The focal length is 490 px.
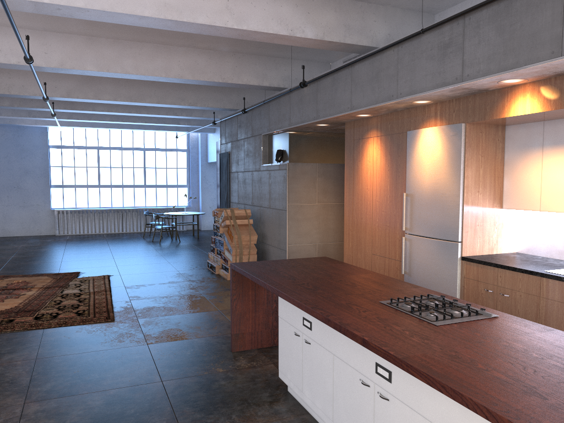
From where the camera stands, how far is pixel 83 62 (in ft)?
23.8

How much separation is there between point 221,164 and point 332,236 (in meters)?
4.51

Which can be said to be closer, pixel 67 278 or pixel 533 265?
pixel 533 265

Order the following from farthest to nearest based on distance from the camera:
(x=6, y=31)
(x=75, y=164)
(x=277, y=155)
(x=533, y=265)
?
(x=75, y=164) > (x=277, y=155) > (x=6, y=31) > (x=533, y=265)

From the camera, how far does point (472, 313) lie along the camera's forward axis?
10.7 feet

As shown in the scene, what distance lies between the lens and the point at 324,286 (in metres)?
4.06

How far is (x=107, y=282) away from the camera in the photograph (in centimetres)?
867

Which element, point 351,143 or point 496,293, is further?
point 351,143

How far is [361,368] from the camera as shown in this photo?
2997mm

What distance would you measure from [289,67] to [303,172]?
1893 mm

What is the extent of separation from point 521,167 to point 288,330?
3000 millimetres

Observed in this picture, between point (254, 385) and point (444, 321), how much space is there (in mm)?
2079

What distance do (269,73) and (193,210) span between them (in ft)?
35.0

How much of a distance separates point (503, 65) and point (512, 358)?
2.56 meters

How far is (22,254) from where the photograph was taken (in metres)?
12.0

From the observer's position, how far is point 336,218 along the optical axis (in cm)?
867

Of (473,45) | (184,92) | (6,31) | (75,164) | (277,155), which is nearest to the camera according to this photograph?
(473,45)

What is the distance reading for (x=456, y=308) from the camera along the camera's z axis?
3.29 metres

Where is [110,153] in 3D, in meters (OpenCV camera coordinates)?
(-6.72, -2.38, 17.04)

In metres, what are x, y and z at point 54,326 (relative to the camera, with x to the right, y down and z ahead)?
(-3.12, 1.31, 6.13)

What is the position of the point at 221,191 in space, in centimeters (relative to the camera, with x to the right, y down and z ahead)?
(-202, -75, 1208)

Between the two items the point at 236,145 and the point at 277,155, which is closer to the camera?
the point at 277,155

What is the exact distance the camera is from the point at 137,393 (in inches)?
166
